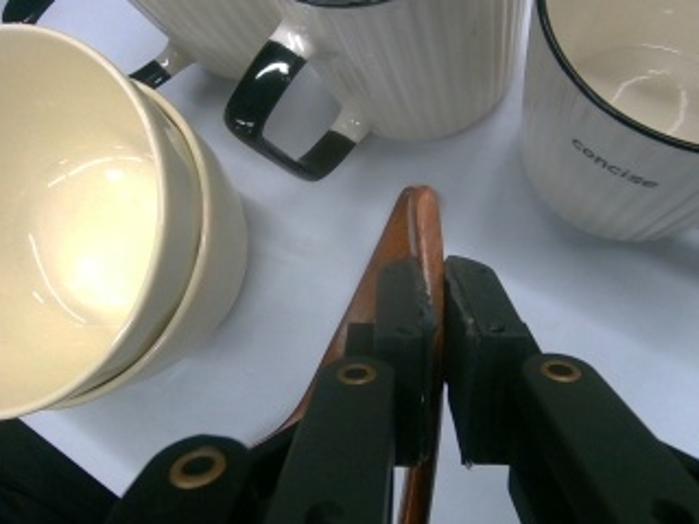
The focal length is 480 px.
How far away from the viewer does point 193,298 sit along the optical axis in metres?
0.16

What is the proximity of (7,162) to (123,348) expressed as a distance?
0.336 ft

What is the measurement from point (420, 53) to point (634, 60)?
0.10 metres

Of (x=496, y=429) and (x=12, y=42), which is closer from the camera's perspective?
(x=496, y=429)

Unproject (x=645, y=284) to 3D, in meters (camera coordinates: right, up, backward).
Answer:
(0.115, -0.009, -0.175)

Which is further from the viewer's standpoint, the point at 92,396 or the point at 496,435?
the point at 92,396

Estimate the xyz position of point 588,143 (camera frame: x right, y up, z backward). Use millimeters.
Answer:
(61, 30, -116)

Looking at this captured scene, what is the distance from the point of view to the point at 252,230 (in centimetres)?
22.7

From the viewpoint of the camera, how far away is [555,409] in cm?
6.0

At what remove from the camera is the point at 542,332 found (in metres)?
0.18

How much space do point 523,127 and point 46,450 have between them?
1.012 feet

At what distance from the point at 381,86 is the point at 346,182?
6.4 centimetres

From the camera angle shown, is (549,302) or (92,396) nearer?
(92,396)

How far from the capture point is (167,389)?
22.6cm

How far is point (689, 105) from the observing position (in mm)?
174

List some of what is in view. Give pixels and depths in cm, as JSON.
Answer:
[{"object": "stacked bowls", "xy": [66, 219], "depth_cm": 20.3}, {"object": "ribbed mugs", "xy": [680, 108], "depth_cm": 17.5}]

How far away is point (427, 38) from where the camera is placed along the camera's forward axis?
132 millimetres

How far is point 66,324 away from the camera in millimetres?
197
